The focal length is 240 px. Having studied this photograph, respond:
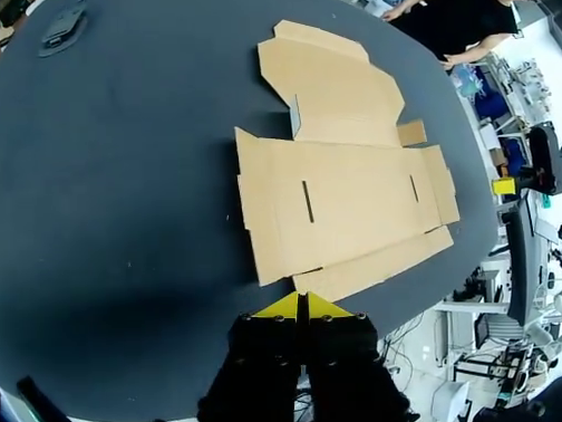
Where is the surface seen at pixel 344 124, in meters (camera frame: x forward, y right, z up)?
(0.282, 0.080, 0.112)

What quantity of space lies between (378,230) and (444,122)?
38.1cm

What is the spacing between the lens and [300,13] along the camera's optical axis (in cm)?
31.1

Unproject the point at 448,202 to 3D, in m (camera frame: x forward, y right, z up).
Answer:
(0.314, 0.272, 0.013)

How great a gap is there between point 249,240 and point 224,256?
0.03 metres

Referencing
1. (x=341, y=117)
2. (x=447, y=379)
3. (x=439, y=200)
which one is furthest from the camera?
(x=447, y=379)

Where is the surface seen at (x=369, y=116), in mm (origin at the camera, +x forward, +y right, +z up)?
(306, 127, 138)

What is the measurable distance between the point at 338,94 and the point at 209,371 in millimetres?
358

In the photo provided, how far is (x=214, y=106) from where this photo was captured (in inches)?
8.69

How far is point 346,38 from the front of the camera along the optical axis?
1.061 ft

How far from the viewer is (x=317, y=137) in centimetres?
26.1

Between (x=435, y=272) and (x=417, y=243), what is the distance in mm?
76

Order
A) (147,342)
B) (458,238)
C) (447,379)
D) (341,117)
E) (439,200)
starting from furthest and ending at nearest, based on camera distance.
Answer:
(447,379) > (458,238) > (439,200) > (341,117) > (147,342)

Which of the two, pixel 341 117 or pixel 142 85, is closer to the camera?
pixel 142 85

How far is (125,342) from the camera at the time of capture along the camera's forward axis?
14.7 centimetres

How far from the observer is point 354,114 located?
294 millimetres

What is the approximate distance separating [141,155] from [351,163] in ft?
0.76

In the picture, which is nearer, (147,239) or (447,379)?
(147,239)

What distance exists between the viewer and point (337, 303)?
23.1 centimetres

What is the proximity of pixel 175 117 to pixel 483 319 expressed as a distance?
200.1cm

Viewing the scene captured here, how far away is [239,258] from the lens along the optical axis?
0.20 m

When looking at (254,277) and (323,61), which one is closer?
(254,277)

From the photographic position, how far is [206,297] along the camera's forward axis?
186mm
